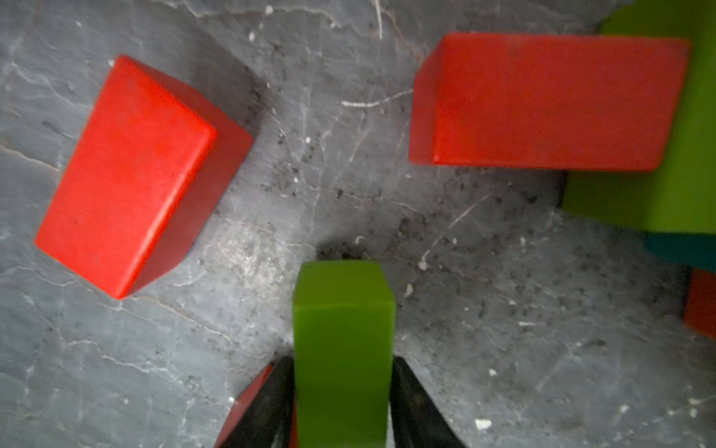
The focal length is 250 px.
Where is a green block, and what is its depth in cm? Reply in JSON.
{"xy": [344, 301], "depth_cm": 7.2}
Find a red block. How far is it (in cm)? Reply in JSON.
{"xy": [160, 153], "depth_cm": 6.7}
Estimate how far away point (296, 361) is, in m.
0.074
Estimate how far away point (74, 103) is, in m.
0.093
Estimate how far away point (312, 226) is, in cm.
10.1
